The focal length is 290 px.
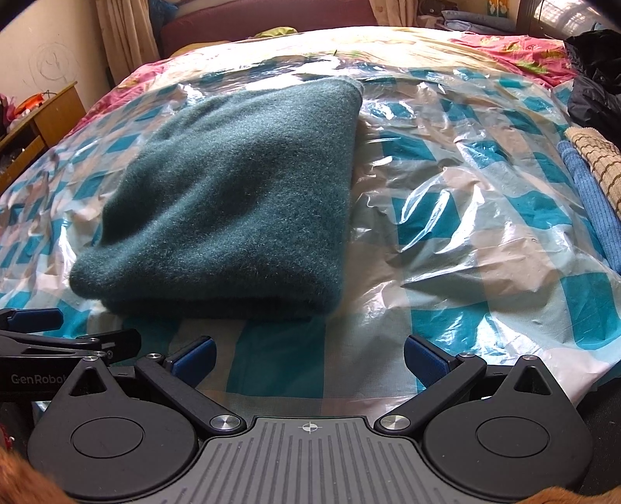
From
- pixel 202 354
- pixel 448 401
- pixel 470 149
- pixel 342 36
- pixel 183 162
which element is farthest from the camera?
pixel 342 36

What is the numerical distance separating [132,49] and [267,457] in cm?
258.6

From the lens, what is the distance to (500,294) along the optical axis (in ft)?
0.523

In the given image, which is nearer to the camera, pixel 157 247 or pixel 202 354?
pixel 202 354

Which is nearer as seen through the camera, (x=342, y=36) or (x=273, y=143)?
(x=273, y=143)

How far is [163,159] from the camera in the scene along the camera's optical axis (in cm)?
22.3

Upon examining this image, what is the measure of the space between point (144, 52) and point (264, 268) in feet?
8.259

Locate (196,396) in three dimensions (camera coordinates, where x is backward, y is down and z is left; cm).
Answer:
(-6.6, 3.3, 3.0)

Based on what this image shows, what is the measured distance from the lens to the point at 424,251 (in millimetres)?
197

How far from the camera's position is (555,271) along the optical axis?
0.142 m

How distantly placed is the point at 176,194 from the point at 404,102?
1.124 feet

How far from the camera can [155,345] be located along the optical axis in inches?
7.11

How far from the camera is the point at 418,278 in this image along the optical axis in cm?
18.8

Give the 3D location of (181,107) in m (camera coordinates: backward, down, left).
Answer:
(-0.447, -0.304, 0.246)

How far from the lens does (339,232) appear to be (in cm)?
16.4

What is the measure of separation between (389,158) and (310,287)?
191 millimetres

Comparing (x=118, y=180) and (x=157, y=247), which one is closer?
(x=157, y=247)

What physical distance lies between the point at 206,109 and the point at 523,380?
0.346m

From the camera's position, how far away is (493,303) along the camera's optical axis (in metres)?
0.160

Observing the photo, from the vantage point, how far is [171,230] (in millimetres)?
169

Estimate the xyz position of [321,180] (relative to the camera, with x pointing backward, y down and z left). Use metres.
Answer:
(-0.174, -0.054, -0.007)

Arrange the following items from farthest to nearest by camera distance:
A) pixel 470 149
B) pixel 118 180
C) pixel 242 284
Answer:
pixel 118 180, pixel 470 149, pixel 242 284

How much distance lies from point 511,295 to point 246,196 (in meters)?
0.183
